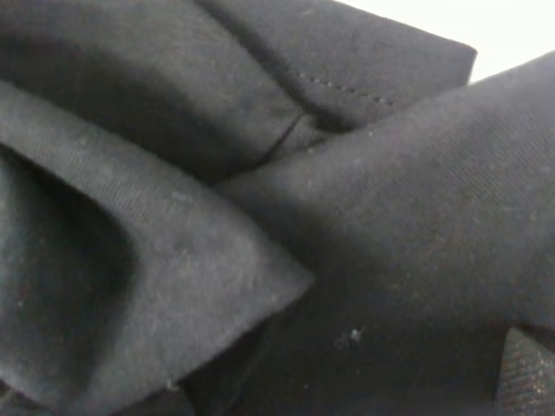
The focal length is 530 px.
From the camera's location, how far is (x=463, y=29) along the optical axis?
116 millimetres

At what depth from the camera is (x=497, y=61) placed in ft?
0.38
